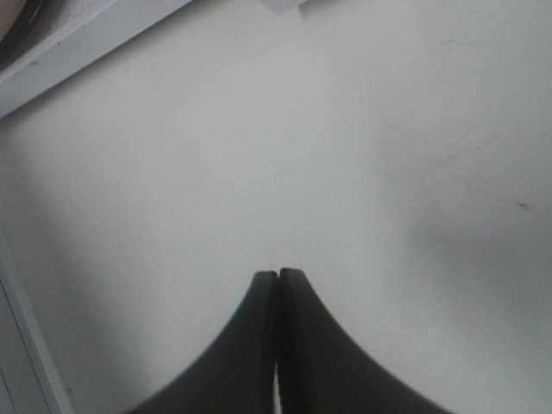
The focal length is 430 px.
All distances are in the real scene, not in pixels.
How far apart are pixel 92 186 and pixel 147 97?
0.075m

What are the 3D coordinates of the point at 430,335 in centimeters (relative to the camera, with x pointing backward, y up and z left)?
(-18.3, -6.1, -6.5)

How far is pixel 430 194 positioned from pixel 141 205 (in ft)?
0.576

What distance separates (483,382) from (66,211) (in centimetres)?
27.8

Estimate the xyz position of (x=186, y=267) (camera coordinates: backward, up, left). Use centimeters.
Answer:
(-25.3, -4.5, 5.2)

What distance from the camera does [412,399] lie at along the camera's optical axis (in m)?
0.063

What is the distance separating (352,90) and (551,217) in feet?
0.322

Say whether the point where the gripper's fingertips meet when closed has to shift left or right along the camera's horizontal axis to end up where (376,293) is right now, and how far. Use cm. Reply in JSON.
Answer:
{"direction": "right", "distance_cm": 4.5}

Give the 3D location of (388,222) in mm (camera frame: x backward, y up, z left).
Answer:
(-194, -14, -51)

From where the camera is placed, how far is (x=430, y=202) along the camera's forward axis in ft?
0.609

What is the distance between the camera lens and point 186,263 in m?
0.253

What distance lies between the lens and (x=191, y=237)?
252 mm

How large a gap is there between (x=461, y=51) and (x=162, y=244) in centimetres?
19.1

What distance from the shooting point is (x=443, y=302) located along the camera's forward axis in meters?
0.181

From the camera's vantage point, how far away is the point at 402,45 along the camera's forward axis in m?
0.194

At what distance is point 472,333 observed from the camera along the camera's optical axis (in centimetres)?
17.6

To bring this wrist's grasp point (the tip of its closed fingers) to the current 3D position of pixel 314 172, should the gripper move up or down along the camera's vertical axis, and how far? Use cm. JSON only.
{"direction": "up", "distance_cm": 4.0}

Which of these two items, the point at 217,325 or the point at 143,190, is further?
the point at 143,190

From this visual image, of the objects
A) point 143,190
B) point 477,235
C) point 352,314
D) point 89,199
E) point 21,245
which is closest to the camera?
point 477,235

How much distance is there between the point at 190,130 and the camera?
0.257 metres

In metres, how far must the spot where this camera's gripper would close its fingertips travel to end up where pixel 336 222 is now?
0.092

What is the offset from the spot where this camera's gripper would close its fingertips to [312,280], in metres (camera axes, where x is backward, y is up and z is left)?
(-0.092, -0.013, -0.018)

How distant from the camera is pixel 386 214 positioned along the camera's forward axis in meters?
0.195

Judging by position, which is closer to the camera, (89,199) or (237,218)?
(237,218)

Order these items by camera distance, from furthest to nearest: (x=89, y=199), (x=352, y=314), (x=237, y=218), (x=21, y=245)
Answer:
(x=21, y=245) > (x=89, y=199) > (x=237, y=218) > (x=352, y=314)

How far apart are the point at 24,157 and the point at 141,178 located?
0.120 metres

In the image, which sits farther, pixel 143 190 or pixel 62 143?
pixel 62 143
